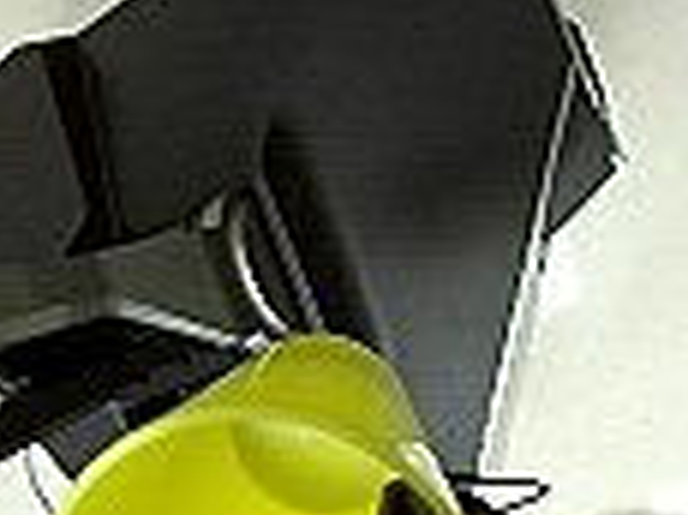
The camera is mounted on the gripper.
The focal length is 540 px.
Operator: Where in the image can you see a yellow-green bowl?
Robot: x=266, y=470
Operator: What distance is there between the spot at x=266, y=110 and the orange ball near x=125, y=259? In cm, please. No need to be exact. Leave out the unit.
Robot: not visible
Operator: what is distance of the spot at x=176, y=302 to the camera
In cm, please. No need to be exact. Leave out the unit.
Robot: 30
